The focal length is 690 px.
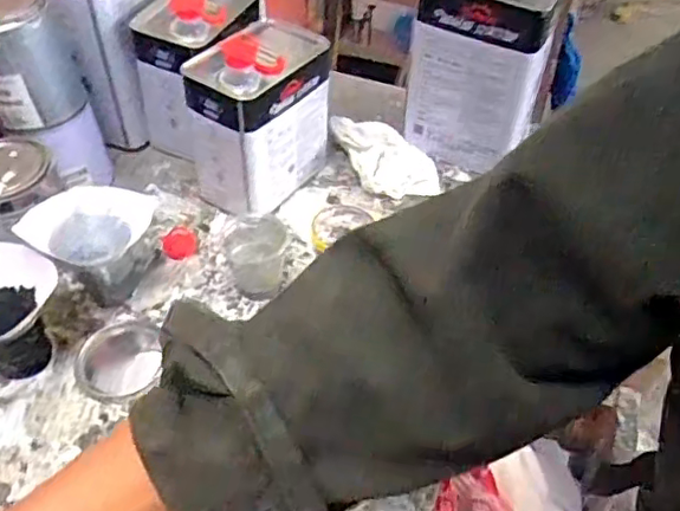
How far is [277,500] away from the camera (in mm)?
276

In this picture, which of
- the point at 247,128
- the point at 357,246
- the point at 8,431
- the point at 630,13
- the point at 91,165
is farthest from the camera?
the point at 630,13

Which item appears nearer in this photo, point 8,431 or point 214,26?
point 8,431

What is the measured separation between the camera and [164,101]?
2.916ft

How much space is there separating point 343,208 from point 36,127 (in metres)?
0.369

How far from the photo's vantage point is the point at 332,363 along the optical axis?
0.279 m

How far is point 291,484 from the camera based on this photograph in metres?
0.278

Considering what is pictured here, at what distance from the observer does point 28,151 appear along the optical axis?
0.763 m

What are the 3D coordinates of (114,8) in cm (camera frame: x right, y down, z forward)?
(-26.0, -28.5, 80.4)

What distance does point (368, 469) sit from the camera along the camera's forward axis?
0.282 metres

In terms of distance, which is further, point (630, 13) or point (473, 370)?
point (630, 13)

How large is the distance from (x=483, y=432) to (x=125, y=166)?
79.4cm

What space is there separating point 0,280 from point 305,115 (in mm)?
369

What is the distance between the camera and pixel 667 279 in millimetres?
260

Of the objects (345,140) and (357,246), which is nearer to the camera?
(357,246)

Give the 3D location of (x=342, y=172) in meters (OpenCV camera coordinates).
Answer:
(0.004, -0.112, 0.927)

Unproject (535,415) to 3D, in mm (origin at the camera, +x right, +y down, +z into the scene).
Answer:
(80, 66, 281)

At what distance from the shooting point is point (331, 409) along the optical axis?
0.278 m

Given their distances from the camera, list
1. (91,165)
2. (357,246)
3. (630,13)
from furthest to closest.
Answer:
(630,13) → (91,165) → (357,246)

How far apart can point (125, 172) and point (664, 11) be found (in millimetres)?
2352

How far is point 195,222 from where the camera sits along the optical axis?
875 mm

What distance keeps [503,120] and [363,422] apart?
27.25 inches

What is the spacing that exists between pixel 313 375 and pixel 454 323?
60 millimetres
